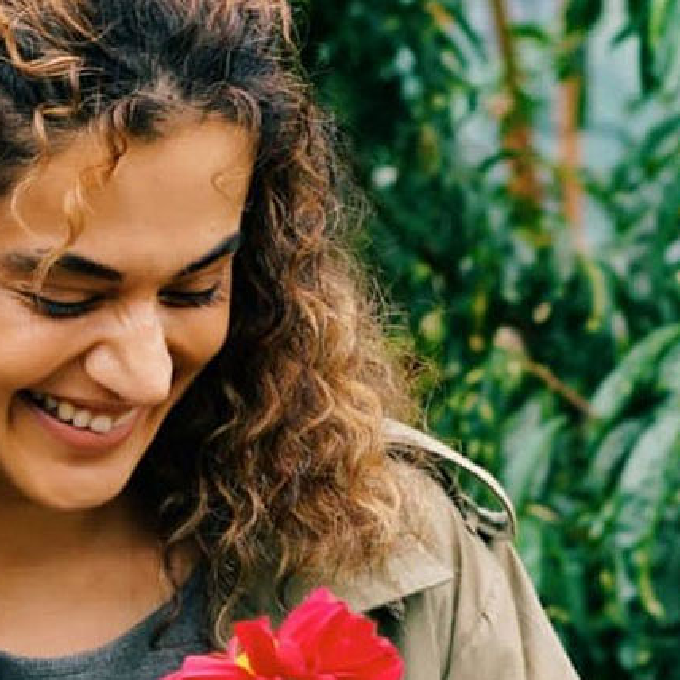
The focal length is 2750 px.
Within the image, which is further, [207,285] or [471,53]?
[471,53]

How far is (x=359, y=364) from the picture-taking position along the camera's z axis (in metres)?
2.14

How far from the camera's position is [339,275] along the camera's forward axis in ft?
6.96

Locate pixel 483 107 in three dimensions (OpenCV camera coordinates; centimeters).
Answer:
(19, -31, 365)

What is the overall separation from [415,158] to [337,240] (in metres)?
1.18

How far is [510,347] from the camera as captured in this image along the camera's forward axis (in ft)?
10.8

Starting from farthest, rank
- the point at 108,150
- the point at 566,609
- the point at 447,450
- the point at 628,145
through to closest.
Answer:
1. the point at 628,145
2. the point at 566,609
3. the point at 447,450
4. the point at 108,150

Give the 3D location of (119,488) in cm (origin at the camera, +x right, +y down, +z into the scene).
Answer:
(-15, 10, 192)

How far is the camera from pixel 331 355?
2.08m

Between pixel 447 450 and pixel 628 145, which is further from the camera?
pixel 628 145

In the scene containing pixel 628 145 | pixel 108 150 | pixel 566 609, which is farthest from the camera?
pixel 628 145

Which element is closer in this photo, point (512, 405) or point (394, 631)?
point (394, 631)

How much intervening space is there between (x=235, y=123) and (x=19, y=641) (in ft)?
1.36

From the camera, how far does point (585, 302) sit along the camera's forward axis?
3268 millimetres

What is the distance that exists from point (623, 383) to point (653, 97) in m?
0.49

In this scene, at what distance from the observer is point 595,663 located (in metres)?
3.01

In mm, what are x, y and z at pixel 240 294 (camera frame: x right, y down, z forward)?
(-75, -34, 2063)

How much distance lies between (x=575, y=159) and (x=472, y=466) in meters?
2.24

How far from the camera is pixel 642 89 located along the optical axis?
3.18m

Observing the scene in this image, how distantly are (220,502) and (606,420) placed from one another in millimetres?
1020

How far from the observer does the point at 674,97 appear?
10.5 ft

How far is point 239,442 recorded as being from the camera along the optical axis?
6.75ft

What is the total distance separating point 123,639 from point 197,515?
0.11 metres
